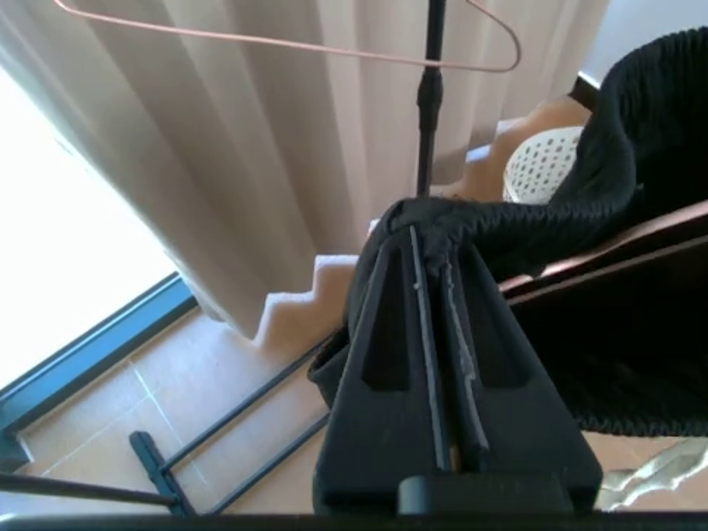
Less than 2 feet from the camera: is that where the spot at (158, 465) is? No
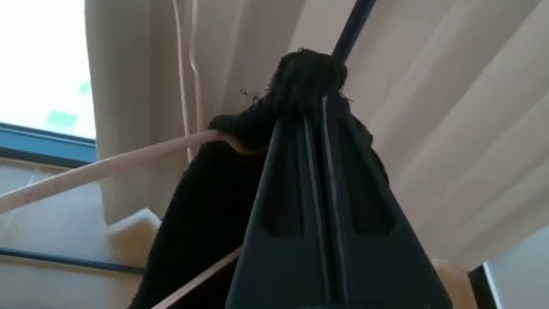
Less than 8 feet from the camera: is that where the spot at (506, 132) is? Yes
